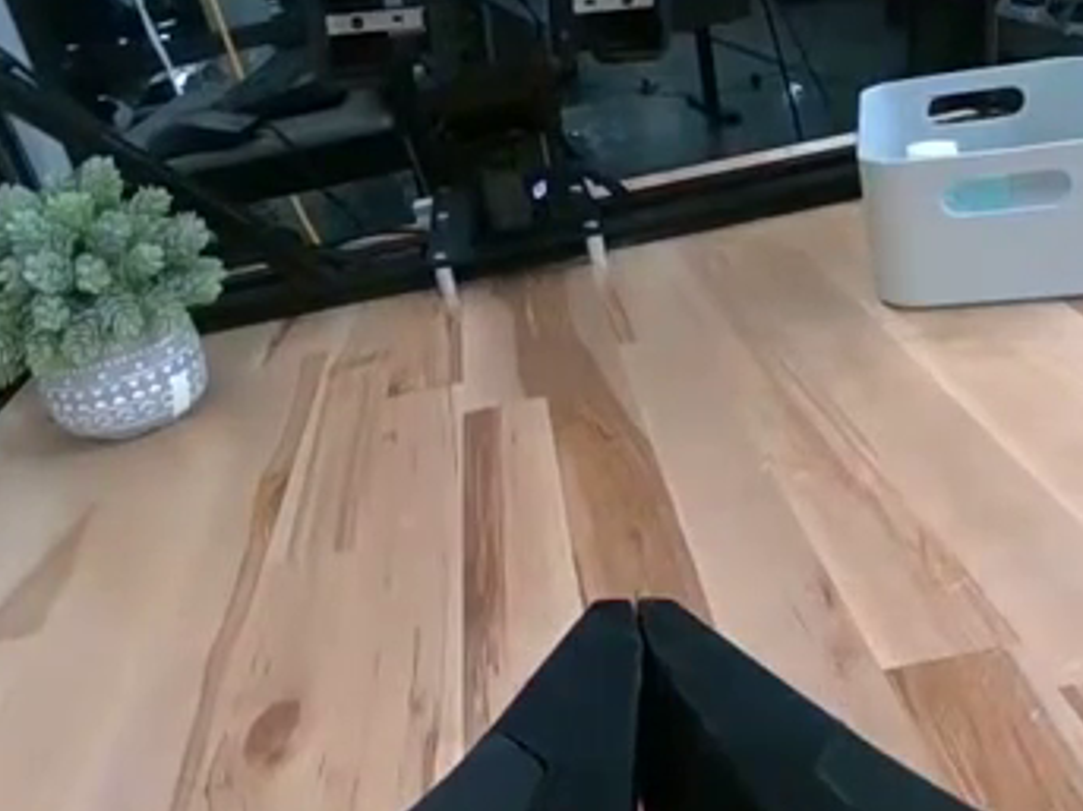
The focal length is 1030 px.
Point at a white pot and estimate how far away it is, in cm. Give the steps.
Pixel: (118, 399)
Edge pixels: (55, 416), (204, 365)
Size in the image = √((204 − 55)² + (416 − 365)²) = 157 px
Physical size ≈ 8.5 cm
Depth = focal length × physical size ÷ size in the image = 1030 × 8.5 ÷ 157 = 55.8 cm
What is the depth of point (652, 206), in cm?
74.6
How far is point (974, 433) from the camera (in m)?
0.426
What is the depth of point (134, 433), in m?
0.584
